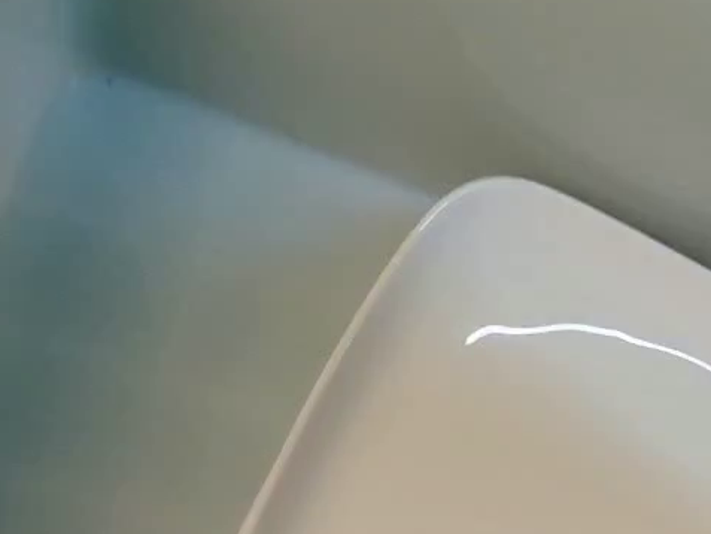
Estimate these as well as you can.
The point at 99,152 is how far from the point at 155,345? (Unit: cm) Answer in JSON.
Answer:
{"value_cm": 6.3}
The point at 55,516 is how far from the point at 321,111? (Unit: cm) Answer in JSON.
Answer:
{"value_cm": 13.9}
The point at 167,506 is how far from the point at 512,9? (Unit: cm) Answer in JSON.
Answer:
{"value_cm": 16.1}
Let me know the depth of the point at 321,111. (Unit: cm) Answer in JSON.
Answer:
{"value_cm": 40.2}
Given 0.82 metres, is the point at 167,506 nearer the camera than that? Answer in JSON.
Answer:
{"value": true}
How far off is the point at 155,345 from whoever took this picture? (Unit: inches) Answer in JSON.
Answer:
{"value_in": 15.3}
